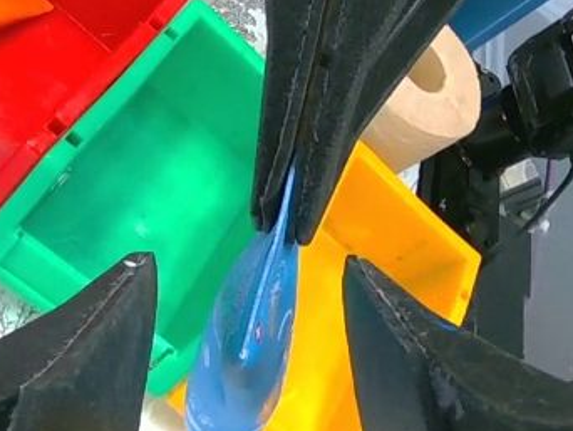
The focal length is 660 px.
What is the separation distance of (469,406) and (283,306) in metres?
0.069

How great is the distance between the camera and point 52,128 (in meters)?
0.298

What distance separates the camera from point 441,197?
1.770 feet

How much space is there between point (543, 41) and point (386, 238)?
0.639ft

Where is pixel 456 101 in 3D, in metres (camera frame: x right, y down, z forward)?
(0.109, -0.073, 0.424)

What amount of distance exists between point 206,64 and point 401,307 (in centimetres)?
30.3

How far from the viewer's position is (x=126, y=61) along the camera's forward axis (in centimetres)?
32.7

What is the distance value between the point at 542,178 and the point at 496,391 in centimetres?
59.0

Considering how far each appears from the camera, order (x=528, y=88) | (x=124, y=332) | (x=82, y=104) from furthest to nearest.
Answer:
(x=528, y=88)
(x=82, y=104)
(x=124, y=332)

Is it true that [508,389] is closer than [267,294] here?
Yes

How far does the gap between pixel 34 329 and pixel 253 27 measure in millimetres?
431

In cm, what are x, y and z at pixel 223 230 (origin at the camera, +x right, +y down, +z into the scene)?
(-4.0, 0.9, 41.8)

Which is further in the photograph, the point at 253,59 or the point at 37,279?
the point at 253,59

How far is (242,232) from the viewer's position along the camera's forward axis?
0.401 metres

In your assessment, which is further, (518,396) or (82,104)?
(82,104)

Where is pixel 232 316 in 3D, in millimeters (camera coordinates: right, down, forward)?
(-11, 20, 130)

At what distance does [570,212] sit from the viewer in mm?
655

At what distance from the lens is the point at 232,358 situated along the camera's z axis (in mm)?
130

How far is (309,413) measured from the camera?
407 millimetres

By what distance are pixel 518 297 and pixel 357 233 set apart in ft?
0.642

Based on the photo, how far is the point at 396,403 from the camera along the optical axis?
0.314ft

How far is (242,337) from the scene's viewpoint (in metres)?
0.130

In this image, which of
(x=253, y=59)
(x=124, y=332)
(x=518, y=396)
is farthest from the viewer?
(x=253, y=59)
